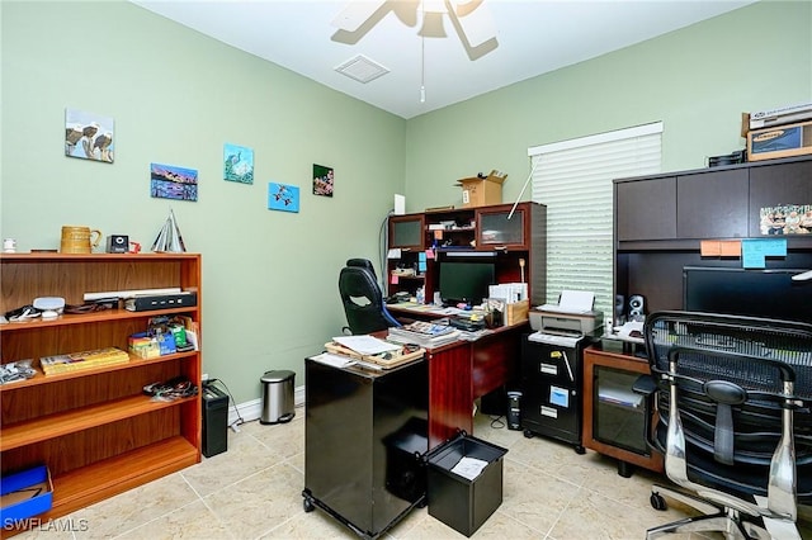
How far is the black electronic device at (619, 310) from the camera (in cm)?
258.2
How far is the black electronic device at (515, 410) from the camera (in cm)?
280.7
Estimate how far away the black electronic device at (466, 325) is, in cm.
256.1
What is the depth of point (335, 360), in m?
1.797
